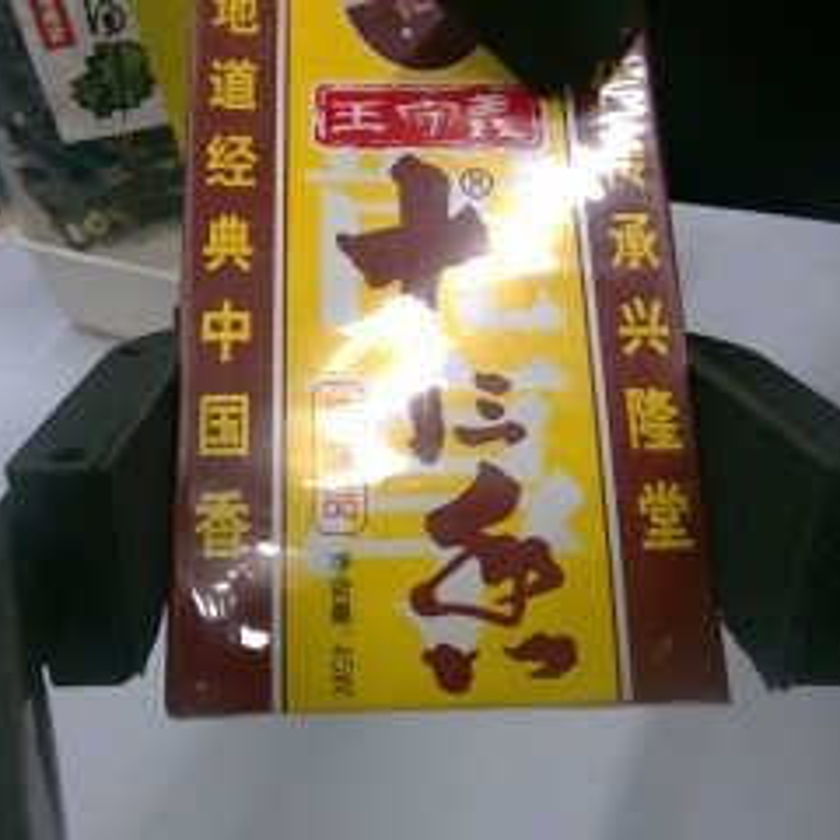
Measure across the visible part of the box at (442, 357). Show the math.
Real size ≈ 5.2 cm
Endpoints: (183, 357), (684, 357)
Apparent size = 684 − 183 = 501 px
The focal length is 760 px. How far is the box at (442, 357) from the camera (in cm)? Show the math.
Depth = focal length × real size ÷ apparent size = 760 × 5.2 ÷ 501 = 7.9 cm
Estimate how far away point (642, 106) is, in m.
0.088
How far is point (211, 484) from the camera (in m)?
0.075
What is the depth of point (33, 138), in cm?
31.9
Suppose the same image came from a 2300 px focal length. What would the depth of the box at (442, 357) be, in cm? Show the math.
Depth = focal length × real size ÷ apparent size = 2300 × 5.2 ÷ 501 = 23.9 cm
